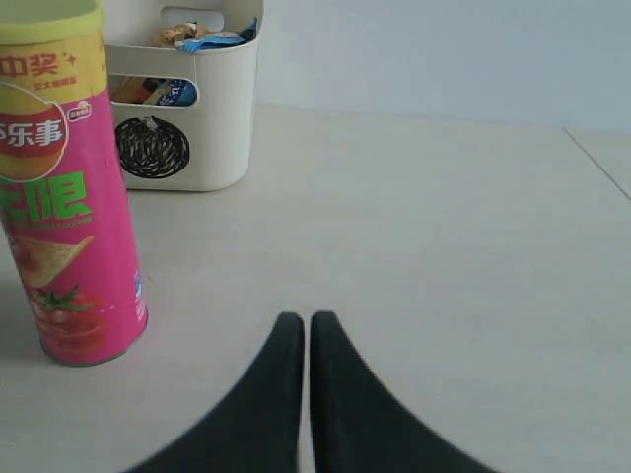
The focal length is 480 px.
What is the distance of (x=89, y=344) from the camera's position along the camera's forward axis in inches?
11.80

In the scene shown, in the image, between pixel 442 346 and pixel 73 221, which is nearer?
pixel 73 221

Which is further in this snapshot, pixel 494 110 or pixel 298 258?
pixel 494 110

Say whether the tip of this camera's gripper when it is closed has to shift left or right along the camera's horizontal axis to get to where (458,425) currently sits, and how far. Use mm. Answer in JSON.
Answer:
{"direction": "right", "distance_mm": 88}

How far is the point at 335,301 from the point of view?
14.68 inches

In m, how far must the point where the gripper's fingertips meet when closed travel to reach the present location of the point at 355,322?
0.243

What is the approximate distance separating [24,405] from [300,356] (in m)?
0.267

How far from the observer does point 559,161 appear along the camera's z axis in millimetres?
590

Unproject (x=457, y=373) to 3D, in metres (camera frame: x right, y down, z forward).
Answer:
(0.096, 0.106, 0.328)

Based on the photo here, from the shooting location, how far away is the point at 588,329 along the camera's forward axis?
0.370 m

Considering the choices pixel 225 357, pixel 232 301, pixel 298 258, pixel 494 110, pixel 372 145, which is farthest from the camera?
pixel 494 110

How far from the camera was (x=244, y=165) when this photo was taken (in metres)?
0.493

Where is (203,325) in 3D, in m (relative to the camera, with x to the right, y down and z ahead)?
(-0.078, 0.078, 0.345)

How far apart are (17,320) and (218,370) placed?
0.478ft

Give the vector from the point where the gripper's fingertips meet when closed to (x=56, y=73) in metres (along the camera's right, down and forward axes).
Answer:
(-0.113, -0.095, 0.095)

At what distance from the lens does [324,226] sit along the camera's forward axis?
0.449m

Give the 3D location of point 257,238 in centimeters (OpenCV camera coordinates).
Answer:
(-5.0, 2.0, 42.7)

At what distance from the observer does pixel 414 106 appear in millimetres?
655

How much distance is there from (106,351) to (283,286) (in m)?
0.133

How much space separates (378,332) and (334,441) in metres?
0.293

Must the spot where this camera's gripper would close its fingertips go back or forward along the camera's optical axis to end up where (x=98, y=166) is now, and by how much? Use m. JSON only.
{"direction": "forward", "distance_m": 0.128}

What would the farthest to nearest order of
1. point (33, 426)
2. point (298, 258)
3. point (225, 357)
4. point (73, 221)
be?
point (298, 258)
point (225, 357)
point (33, 426)
point (73, 221)

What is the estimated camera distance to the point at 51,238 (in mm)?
251

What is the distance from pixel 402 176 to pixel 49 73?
1.263 feet

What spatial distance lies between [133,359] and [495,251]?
0.311 meters

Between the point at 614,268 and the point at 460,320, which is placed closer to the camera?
the point at 460,320

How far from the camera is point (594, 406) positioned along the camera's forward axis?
316 millimetres
